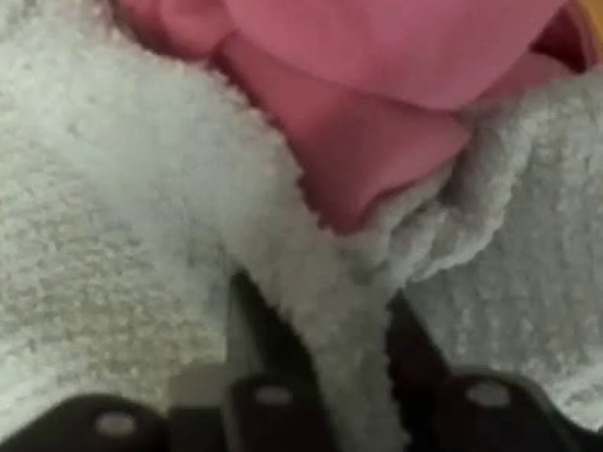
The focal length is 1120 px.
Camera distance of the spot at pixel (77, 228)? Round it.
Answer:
roughly 17 centimeters
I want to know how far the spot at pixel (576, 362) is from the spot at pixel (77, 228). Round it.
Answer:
roughly 8 centimeters
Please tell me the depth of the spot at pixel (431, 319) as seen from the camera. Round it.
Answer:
roughly 17 centimeters
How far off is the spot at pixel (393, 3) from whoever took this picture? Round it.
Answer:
roughly 17 centimeters
